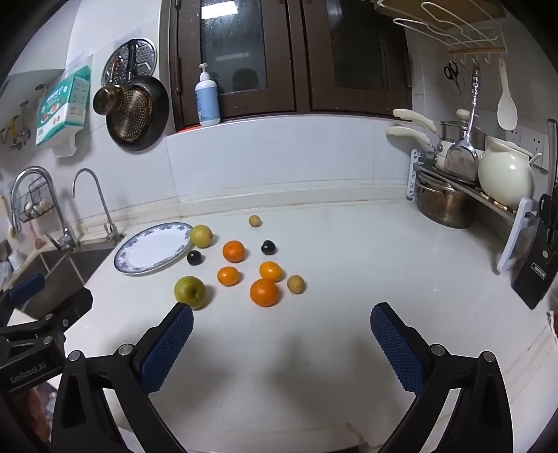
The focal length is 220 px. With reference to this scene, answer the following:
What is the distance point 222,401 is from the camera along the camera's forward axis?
0.174m

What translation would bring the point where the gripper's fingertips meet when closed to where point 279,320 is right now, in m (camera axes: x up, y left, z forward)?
(-0.070, 0.005, 0.142)

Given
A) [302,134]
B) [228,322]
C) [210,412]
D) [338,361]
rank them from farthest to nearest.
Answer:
[302,134], [228,322], [338,361], [210,412]

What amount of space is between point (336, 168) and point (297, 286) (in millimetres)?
396

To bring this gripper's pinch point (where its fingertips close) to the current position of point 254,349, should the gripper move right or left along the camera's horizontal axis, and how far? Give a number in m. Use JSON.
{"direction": "left", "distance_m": 0.035}

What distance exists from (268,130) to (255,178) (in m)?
0.137

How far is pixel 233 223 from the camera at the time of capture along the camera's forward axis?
1.731 feet

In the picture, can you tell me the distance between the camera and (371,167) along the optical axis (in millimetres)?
565

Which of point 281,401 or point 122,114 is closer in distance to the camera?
point 281,401

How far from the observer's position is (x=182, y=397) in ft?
0.570

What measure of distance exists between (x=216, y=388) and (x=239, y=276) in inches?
7.71

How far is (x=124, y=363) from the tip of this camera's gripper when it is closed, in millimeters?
97

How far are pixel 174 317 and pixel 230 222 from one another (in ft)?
1.530

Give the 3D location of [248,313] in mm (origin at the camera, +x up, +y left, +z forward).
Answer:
(-103, 47, 285)

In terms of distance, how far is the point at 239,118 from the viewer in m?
0.531

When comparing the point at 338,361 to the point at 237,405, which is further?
the point at 338,361

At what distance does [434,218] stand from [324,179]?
0.328 meters

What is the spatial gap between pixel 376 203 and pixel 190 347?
581 mm

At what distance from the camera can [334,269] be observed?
35.5 cm

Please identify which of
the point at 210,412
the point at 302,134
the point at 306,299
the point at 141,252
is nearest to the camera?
the point at 210,412

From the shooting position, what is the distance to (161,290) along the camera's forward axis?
0.330 metres

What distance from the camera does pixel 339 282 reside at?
0.325 metres

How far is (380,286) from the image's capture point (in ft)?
1.010

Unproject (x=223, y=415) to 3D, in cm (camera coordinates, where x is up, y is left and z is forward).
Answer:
(-18.0, 6.1, 16.0)

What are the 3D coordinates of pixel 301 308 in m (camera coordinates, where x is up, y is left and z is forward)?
(-0.095, -0.027, 0.286)

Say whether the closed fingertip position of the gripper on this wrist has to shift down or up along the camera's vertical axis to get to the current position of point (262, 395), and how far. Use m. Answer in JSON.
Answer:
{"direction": "down", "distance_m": 0.126}

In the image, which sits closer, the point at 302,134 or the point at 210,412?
the point at 210,412
